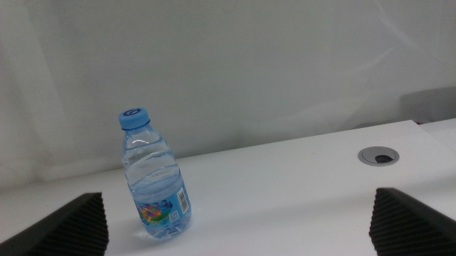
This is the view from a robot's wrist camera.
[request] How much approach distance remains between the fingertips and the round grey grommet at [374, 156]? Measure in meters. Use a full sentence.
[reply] Projected onto the approach axis, the distance from the fingertips to the round grey grommet at [374, 156] comes to 0.351 meters.
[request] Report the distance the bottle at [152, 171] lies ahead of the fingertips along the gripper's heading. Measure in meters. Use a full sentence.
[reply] The remaining forward travel before the fingers are even with the bottle at [152, 171] is 0.228 meters.
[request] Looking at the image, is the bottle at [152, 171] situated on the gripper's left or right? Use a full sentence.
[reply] In the photo, the bottle at [152, 171] is found to the left of the gripper.
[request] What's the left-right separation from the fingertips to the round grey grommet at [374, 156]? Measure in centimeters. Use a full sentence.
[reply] The arm's lateral step to align the jaws with the round grey grommet at [374, 156] is 21.6 centimeters right.
